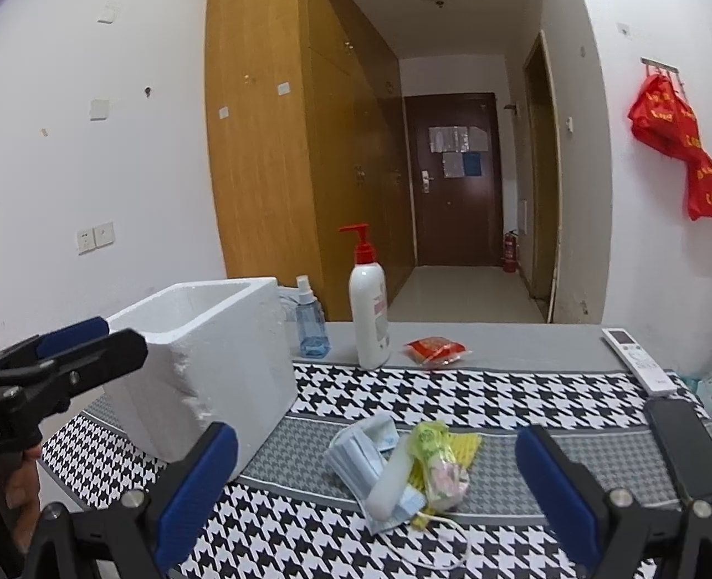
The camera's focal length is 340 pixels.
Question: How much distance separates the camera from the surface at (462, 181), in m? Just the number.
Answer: 3.61

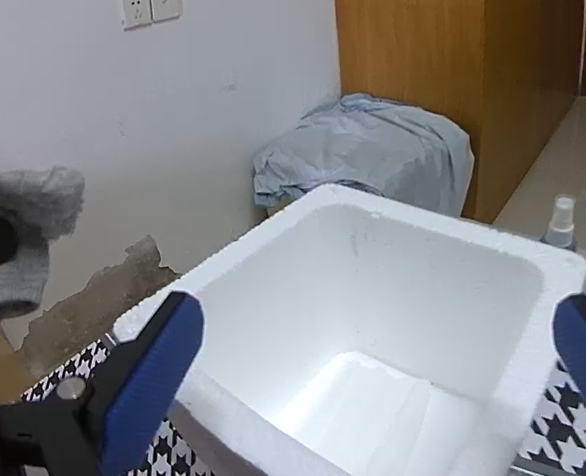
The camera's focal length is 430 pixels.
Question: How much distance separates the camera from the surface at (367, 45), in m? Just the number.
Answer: 1.45

